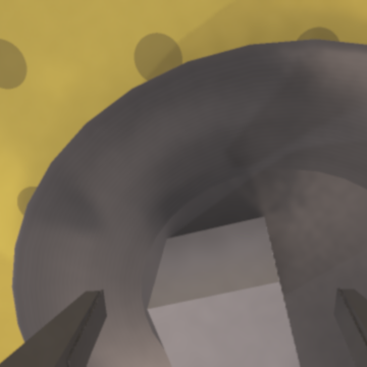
Going by depth from the camera, is the block at pixel column 222, row 300 the nearer one relative to the plate at pixel column 328, row 190? (yes/no) Yes.
The point at column 82, row 114 closer than 290mm to the lens? (yes/no) Yes.
I'd like the distance from the camera to the point at column 148, row 114. I need it in millimetres. Leave out the unit. 113
I want to know how far the point at column 302, row 199 is from the camera. I need it in millimetres. Leave out the unit. 134
Depth estimate for the point at column 106, row 0, please. I need it in millimetres. Leave out the unit. 119
